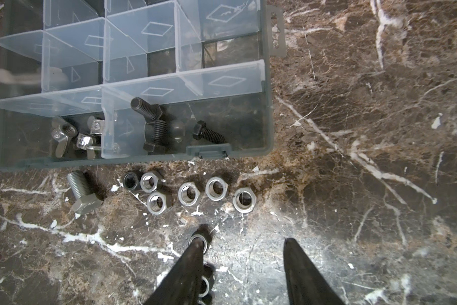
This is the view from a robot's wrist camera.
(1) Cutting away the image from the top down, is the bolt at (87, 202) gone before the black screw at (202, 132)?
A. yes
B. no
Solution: B
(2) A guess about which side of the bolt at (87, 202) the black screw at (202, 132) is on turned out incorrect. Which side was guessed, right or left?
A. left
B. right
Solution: A
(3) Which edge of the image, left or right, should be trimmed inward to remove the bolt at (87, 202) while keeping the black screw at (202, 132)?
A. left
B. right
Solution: A
